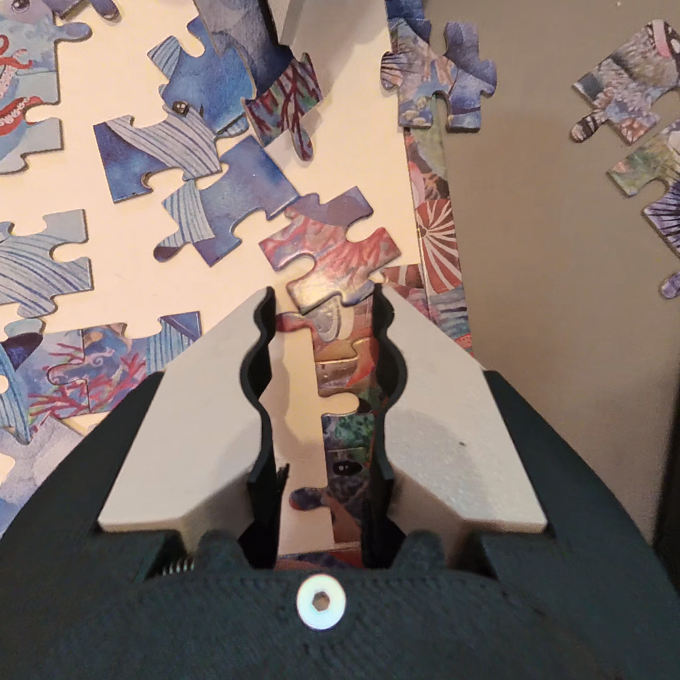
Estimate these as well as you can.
Query: Now find how far the surface at x=305, y=8 is from the surface at x=133, y=228. Use cm. Say it as you would aloud.
Result: twelve centimetres
Query: Figure out whether the surface at x=92, y=501 or the surface at x=7, y=183 is nearer the camera.
Result: the surface at x=92, y=501
Query: Distance of the surface at x=23, y=528 relative to the surface at x=7, y=183 (cm)? Say it as you would aloud.
Result: sixteen centimetres
